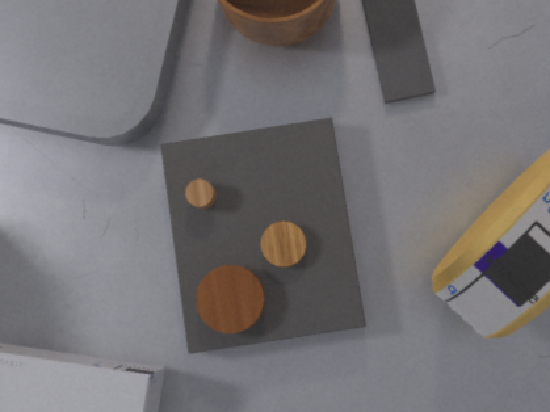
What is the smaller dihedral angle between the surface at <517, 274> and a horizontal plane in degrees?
around 29°
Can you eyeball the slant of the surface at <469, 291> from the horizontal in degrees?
around 57°
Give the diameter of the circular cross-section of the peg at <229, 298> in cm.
around 3 cm
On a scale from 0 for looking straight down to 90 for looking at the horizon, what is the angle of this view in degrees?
around 6°
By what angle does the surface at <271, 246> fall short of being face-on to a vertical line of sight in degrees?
around 0°
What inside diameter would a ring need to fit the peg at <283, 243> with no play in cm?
around 2 cm
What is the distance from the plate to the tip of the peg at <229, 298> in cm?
around 1 cm
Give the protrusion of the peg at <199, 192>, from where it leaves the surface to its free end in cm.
around 1 cm
